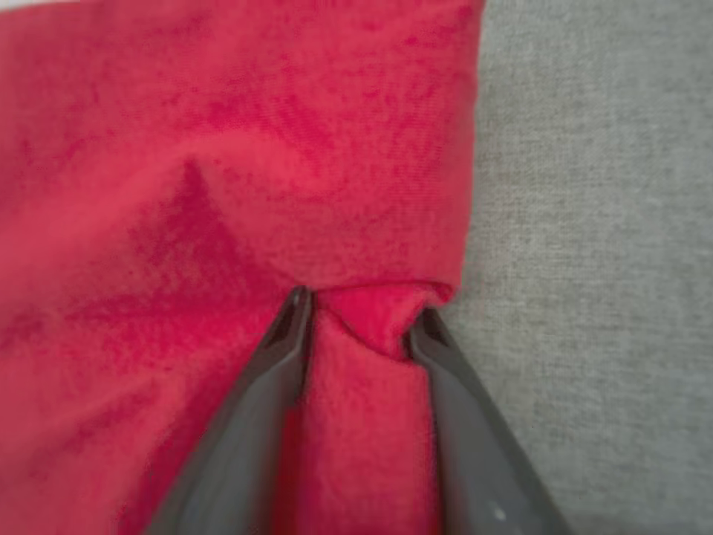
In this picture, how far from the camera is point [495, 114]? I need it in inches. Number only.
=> 4.2
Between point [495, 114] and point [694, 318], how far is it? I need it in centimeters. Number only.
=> 6.9
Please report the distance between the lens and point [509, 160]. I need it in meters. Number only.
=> 0.100
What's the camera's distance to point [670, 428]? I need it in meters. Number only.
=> 0.075
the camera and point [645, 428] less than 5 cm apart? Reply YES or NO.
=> NO
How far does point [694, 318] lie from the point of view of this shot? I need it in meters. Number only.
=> 0.079
